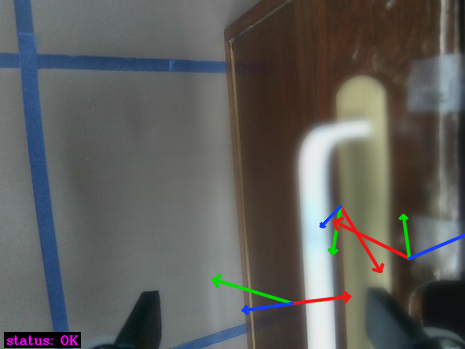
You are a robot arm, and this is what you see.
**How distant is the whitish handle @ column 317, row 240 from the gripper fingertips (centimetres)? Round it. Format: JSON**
{"value_cm": 4}

